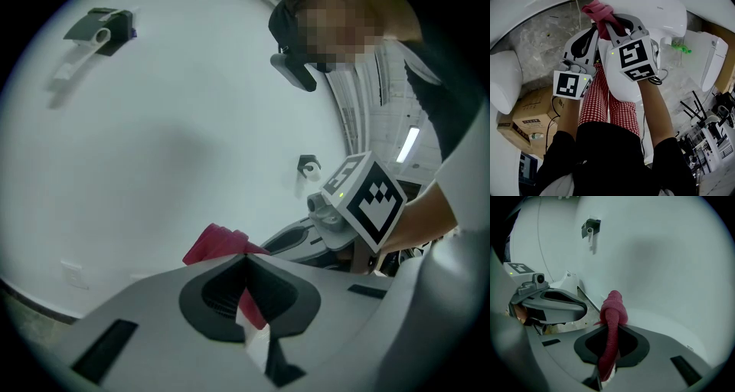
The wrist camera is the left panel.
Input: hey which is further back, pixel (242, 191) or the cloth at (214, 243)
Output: pixel (242, 191)
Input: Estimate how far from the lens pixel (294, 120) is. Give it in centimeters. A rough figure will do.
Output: approx. 58 cm
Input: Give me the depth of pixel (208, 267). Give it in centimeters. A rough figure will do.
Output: approx. 8 cm
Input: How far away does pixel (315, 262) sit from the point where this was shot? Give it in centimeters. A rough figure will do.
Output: approx. 10 cm
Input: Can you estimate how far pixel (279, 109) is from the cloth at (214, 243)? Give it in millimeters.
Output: approx. 656 mm
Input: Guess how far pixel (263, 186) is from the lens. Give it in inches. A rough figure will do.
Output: approx. 20 in
